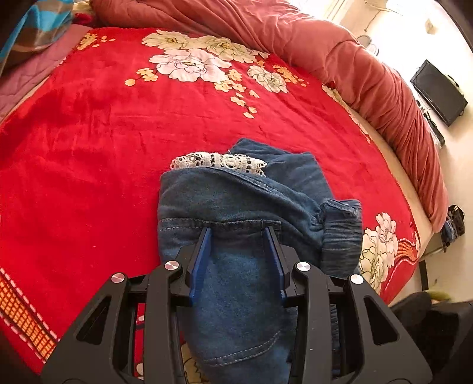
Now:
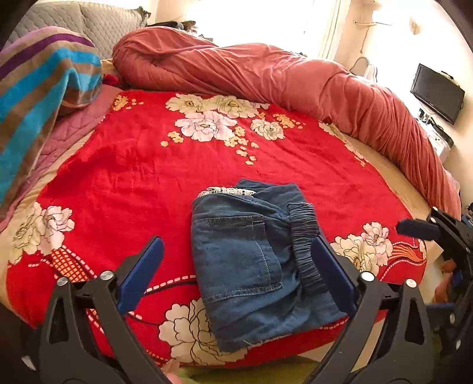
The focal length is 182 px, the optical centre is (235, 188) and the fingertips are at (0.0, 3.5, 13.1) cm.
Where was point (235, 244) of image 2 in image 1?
[236, 265]
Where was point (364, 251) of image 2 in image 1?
[378, 250]
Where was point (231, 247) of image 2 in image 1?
[230, 270]
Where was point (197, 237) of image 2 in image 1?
[172, 252]
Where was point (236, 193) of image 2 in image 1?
[238, 165]
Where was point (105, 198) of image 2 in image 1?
[37, 170]
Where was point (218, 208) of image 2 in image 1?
[206, 201]
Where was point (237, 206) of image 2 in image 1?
[239, 196]
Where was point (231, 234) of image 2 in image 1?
[229, 244]
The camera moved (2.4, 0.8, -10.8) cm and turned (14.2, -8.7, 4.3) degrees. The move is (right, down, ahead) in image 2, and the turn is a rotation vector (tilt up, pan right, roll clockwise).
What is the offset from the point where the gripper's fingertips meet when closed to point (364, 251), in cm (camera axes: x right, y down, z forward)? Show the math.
In image 1: (378, 250)
Lens distortion: too large to triangulate
Estimated depth ≈ 24.9 cm
Right of the camera ≈ 22.6 cm
Down from the camera ≈ 11.0 cm
From the fingertips = (right, down, depth) − fingertips = (22.6, 11.0, 24.9) − (0.0, 3.5, 13.1) = (22.6, 7.5, 11.8) cm
If I closed now, would that point be between the fingertips? no
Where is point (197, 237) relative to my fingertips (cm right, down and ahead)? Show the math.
In image 1: (172, 252)
Lens distortion: small
With the camera's turn undone = (172, 252) rotated by (-14.2, 8.7, -4.3) degrees = (203, 309)
Parallax in y = 309 − 237 = 72 px
Pixels from centre = 309 − 188 = 121 px
Depth = (focal length × move down − pixels from centre × move ahead) ÷ parallax = (182 × 0.8 − 121 × (-10.8)) ÷ 72 = (145.6 − (-1306.8)) ÷ 72 = 1452.4 ÷ 72 = 20.2 cm
Right of the camera ≈ -4.4 cm
Down from the camera ≈ 5.7 cm
From the fingertips = (right, down, depth) − fingertips = (-4.4, 5.7, 20.2) − (0.0, 3.5, 13.1) = (-4.4, 2.2, 7.1) cm
If I closed now, would that point be between the fingertips? no
